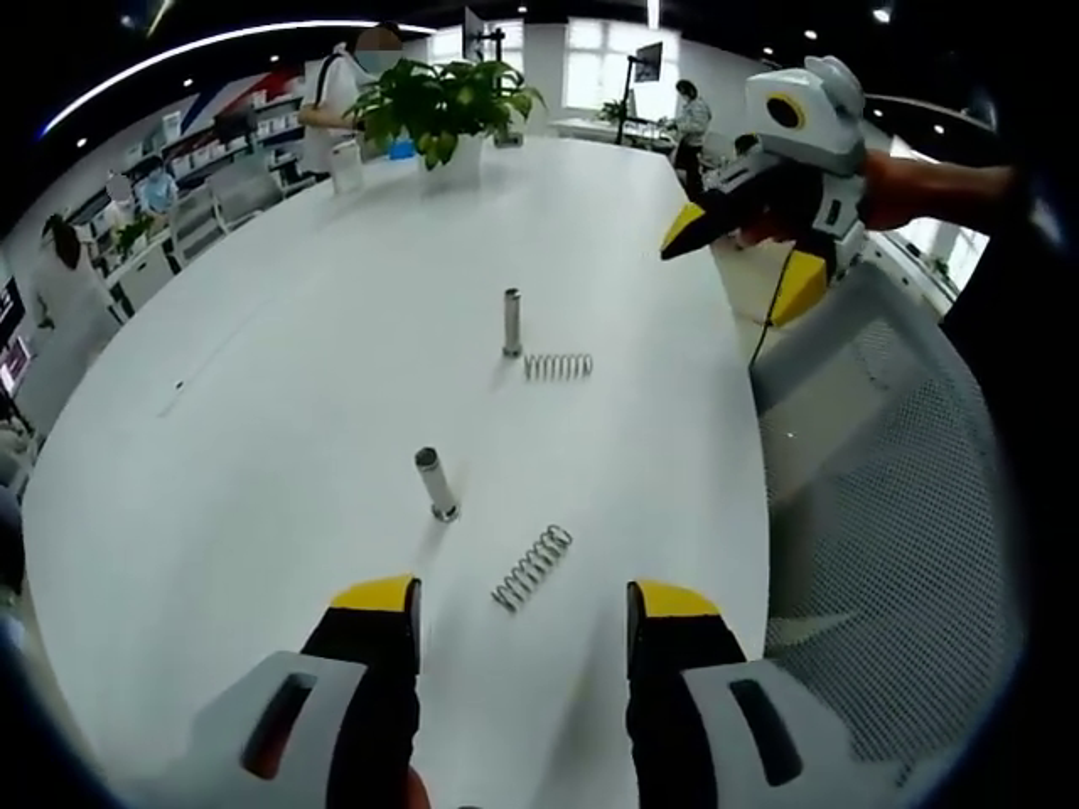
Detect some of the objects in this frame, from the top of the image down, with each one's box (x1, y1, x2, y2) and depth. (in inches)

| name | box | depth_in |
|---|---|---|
| silver metal pin | [502, 288, 523, 357] | 11.1 |
| metal spring | [524, 354, 593, 381] | 11.1 |
| silver metal pin | [415, 447, 460, 522] | 7.6 |
| metal spring | [491, 524, 573, 612] | 7.2 |

